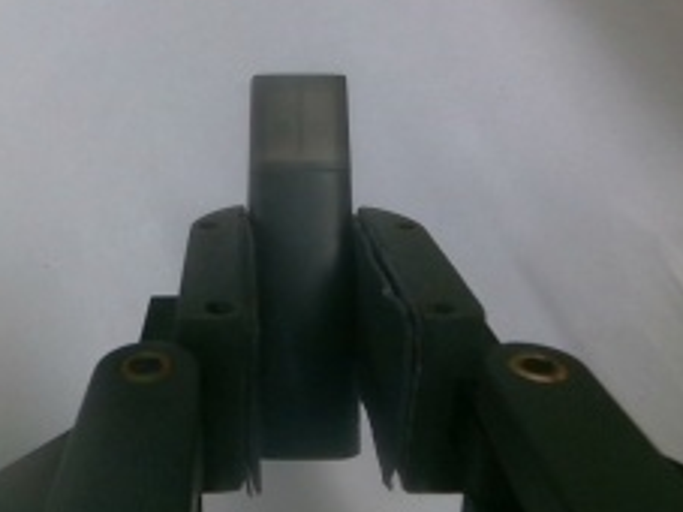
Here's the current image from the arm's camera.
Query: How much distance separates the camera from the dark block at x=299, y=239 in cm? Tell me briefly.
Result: About 9.1 cm from the camera.
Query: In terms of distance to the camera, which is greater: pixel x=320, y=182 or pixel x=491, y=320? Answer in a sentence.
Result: My answer is pixel x=491, y=320.
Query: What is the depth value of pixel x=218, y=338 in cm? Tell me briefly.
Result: Around 6.5 cm.
